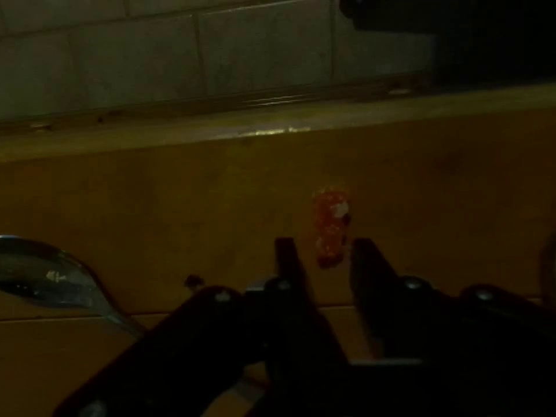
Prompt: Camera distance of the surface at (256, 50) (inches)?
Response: Its depth is about 35.3 inches.

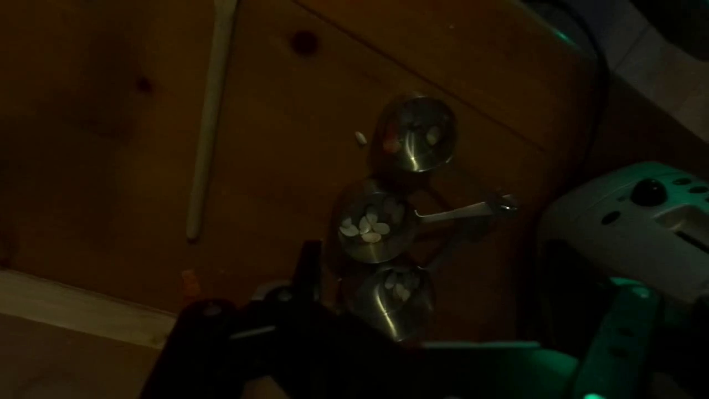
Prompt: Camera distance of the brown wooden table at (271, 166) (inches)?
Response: Its depth is about 13.5 inches.

